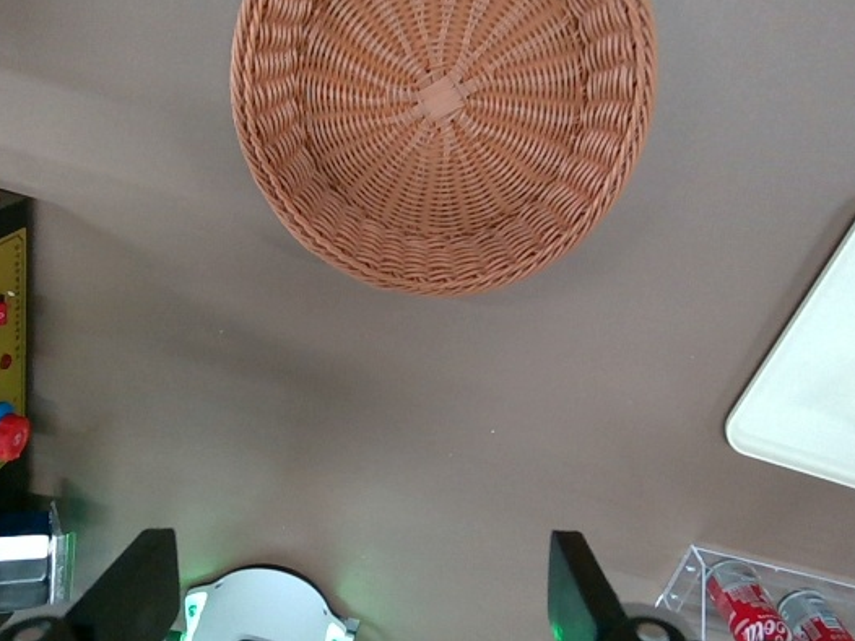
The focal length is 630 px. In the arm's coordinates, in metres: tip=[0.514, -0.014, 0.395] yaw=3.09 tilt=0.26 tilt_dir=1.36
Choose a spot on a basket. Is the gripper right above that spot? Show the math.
Basket: at (441, 100)
Where the gripper would land: (417, 209)
Gap right in the picture: about 0.019 m
Gap up in the picture: about 0.083 m
Picture right, in the arm's axes = (cos(yaw), sin(yaw)) = (cos(3.09), sin(3.09)) = (-0.999, 0.052)
Picture up, in the arm's axes = (-sin(yaw), cos(yaw)) = (-0.052, -0.999)
Move = gap right * picture right + gap up * picture up = 0.019 * (-0.999, 0.052) + 0.083 * (-0.052, -0.999) = (-0.023, -0.082) m
New position = tip + move = (0.514, -0.014) + (-0.023, -0.082) = (0.491, -0.096) m
Length of the move = sqrt((-0.023)^2 + (-0.082)^2) = 0.085 m
Lined up (within 0.02 m)? 0.085 >= 0.02, so no
